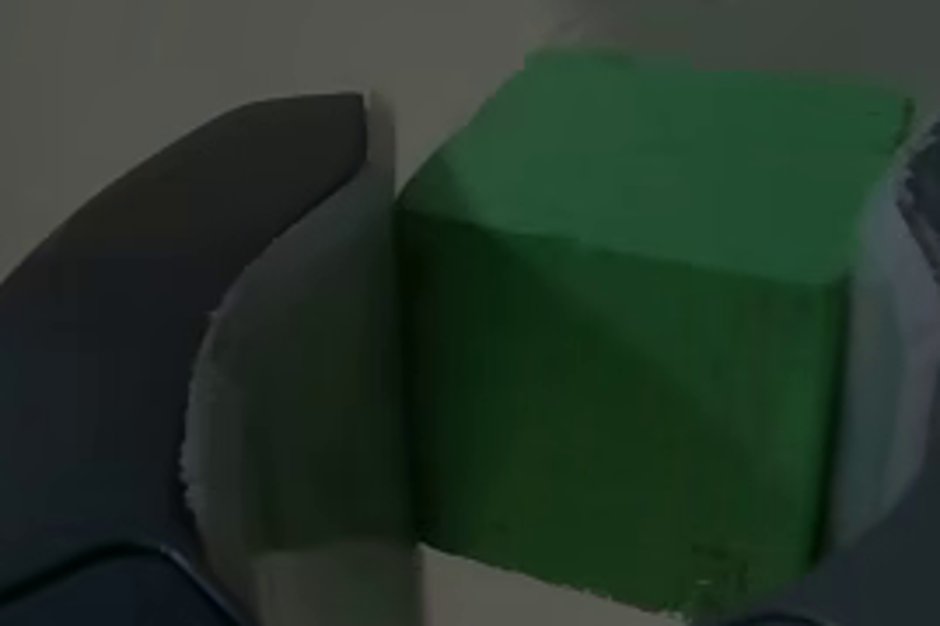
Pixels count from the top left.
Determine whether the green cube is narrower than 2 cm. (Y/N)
N
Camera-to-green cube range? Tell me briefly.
Roughly 10.4 cm.
